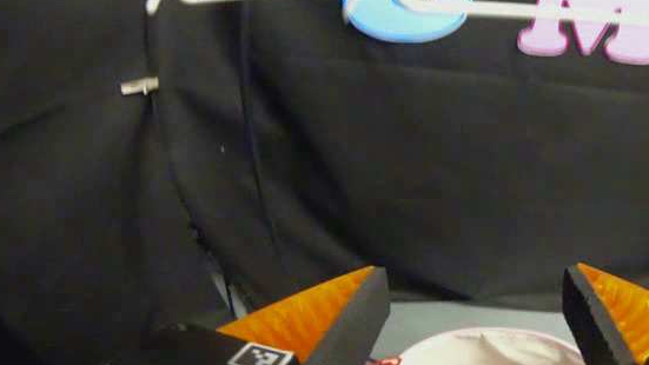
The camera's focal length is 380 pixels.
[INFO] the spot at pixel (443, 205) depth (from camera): 935 mm
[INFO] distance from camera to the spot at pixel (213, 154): 1077 mm
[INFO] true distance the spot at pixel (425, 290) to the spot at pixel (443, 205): 415 mm
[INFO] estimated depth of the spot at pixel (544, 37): 623 mm
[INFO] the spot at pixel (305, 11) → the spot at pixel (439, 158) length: 500 mm
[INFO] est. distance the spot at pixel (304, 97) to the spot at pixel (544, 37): 577 mm
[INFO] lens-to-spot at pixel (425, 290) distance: 1175 mm
